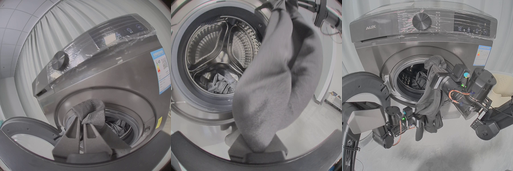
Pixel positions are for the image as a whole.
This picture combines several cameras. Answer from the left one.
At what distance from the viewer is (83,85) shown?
6.06 inches

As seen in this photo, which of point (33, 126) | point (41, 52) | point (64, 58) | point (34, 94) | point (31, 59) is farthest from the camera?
point (31, 59)

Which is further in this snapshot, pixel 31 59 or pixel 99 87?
pixel 31 59

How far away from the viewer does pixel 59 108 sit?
226mm

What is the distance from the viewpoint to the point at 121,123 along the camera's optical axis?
0.384 meters

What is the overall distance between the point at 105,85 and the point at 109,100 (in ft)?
0.157

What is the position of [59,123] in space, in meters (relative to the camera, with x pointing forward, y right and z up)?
(0.258, -0.136, -0.202)

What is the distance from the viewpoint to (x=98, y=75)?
0.446 ft

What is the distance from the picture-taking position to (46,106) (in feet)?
0.822

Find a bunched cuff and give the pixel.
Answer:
[90,110]

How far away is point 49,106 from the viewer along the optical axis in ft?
0.779

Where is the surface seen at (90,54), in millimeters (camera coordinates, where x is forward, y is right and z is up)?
(125, 12, 72)

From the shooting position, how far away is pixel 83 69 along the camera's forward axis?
0.471ft

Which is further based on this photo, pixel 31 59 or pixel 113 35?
pixel 31 59

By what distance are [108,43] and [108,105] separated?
160mm

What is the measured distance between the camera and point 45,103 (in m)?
0.245

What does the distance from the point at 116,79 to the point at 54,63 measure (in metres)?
0.178

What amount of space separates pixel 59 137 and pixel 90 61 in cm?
37.2
